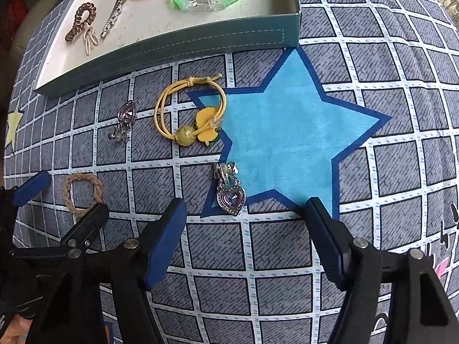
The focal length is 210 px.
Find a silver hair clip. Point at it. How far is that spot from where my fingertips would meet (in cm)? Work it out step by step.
Where the fingertips would meet: pixel (246, 205), depth ≈ 12.9 cm
Silver hair clip: pixel (230, 194), depth ≈ 12.7 cm
Forward = object depth - fingertip depth = 12.7 - 12.9 = -0.2 cm
Right of the fingertips ≈ -1.0 cm
Down from the fingertips ≈ -0.8 cm
Distance = √(forward² + right² + down²) = √((-0.2)² + (-1.0)² + (-0.8)²) = 1.3 cm
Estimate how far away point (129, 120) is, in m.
0.15
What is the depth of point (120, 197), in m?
0.14
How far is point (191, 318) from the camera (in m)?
0.12
